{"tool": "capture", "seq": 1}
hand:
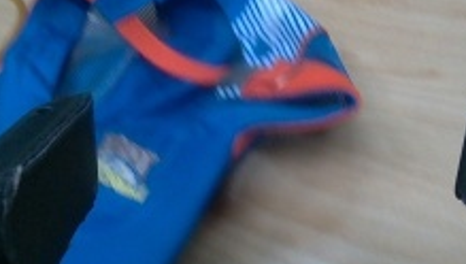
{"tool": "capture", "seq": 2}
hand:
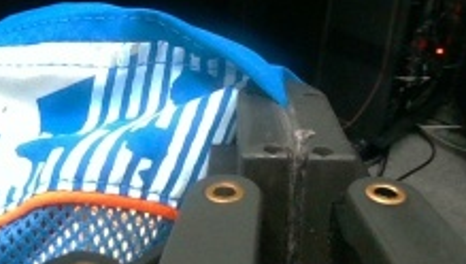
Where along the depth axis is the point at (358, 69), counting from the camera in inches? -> 59.8
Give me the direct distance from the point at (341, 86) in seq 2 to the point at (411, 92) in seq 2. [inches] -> 17.7
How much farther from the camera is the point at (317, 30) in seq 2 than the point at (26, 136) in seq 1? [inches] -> 52.8
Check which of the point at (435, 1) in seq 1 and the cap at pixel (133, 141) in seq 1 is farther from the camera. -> point at (435, 1) in seq 1
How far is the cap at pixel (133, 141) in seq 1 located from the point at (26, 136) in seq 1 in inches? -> 6.3
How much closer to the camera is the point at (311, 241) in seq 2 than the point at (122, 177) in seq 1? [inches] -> 5.8
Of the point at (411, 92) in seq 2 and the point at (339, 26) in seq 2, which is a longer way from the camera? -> point at (411, 92) in seq 2
